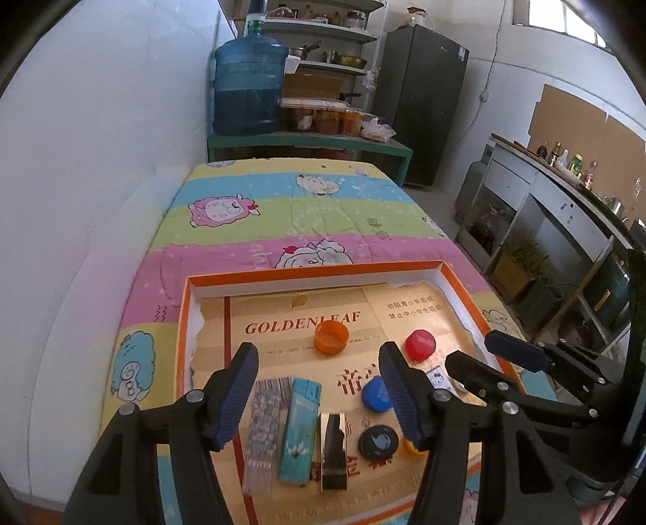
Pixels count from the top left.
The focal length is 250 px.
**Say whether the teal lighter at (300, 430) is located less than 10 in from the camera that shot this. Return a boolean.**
True

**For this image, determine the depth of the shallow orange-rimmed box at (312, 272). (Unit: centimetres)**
25.1 cm

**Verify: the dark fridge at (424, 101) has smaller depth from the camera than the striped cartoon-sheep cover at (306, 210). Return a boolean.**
False

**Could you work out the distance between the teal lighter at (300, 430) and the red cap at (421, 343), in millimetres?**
135 mm

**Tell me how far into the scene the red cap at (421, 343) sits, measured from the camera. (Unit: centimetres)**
21.5 cm

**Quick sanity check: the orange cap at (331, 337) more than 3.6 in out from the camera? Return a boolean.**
True

